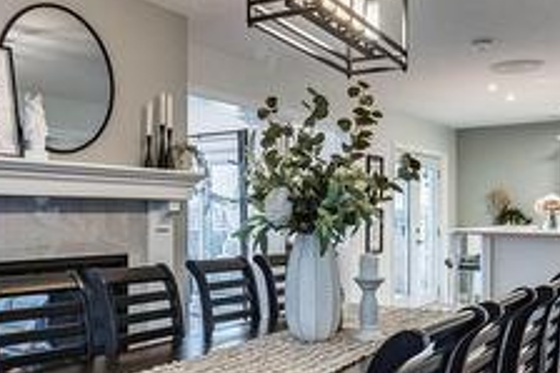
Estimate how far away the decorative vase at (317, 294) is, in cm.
235.7
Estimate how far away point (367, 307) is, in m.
2.518
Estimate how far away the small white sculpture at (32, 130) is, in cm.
304.5
